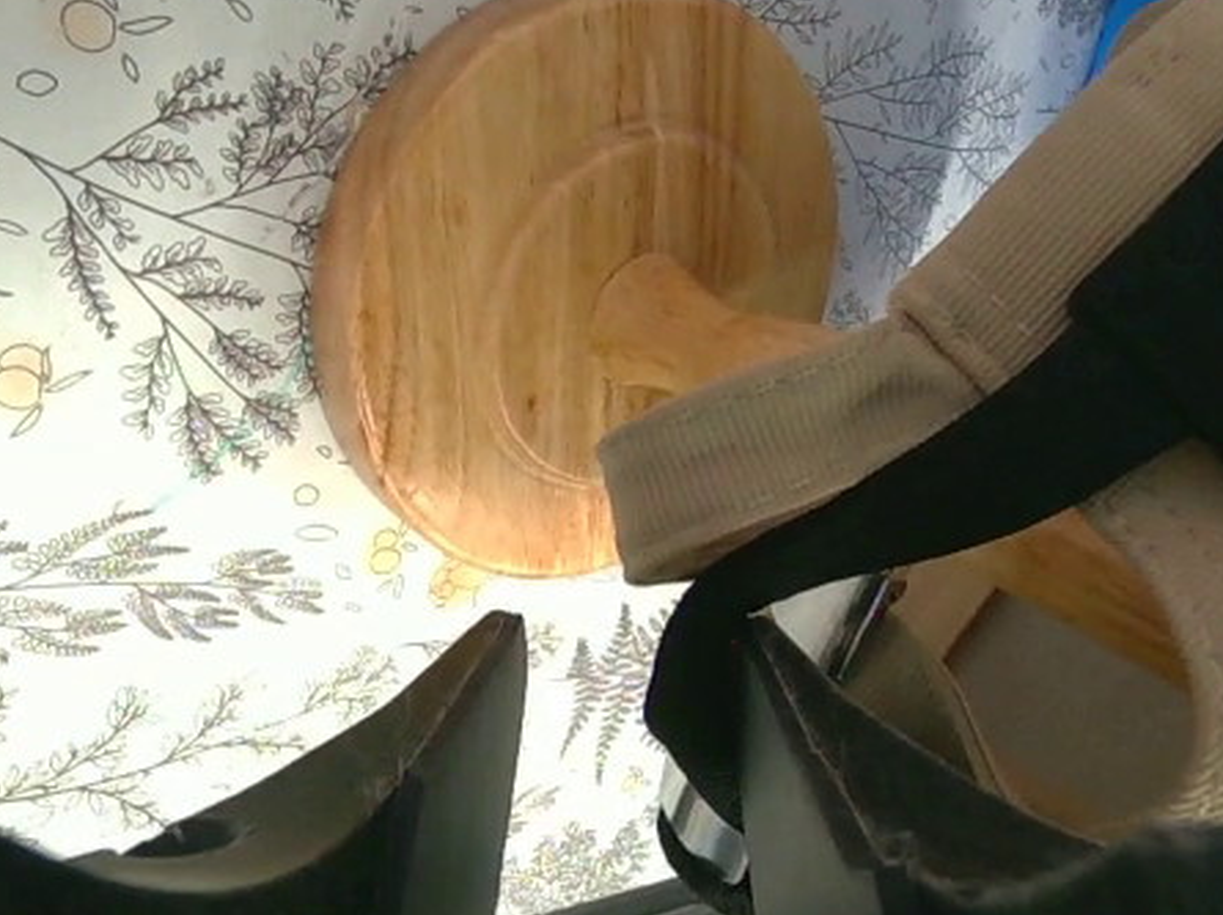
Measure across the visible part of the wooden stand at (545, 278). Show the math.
Physical size ≈ 14.5 cm
Edge pixels: (361, 470), (775, 41)
Size in the image = sqrt((775 - 361)^2 + (470 - 41)^2) = 596 px
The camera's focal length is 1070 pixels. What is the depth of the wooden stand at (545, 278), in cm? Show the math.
Depth = focal length * physical size / size in the image = 1070 * 14.5 / 596 = 26.0 cm
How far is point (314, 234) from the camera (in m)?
0.232
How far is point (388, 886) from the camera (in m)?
0.073
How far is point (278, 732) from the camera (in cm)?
28.4
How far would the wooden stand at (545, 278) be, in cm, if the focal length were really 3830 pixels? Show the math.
Depth = focal length * physical size / size in the image = 3830 * 14.5 / 596 = 93.2 cm
